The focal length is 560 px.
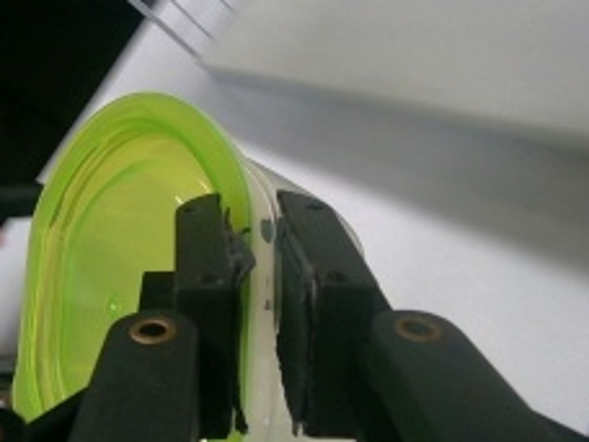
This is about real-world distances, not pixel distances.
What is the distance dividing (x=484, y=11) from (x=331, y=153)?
8.9 centimetres

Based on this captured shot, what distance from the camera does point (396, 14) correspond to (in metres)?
0.277

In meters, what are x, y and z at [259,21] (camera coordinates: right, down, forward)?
(-0.022, -0.125, 0.350)

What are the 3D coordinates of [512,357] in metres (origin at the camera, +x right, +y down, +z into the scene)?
(0.069, 0.044, 0.196)

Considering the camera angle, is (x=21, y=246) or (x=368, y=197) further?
(x=21, y=246)

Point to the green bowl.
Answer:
(107, 249)

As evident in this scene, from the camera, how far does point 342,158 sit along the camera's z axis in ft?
0.913

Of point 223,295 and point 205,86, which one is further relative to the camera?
point 205,86

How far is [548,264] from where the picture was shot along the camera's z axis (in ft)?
0.663

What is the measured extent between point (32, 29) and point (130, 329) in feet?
4.049

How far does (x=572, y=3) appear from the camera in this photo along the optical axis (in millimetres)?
223

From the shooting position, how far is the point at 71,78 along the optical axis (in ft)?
3.889

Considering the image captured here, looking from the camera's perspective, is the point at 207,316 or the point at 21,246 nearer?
the point at 207,316

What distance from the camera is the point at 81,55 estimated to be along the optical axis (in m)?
1.183

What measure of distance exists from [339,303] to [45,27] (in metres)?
1.241

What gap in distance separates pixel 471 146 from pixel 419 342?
18.3 centimetres

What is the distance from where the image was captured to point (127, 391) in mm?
59

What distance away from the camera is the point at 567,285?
0.196 m
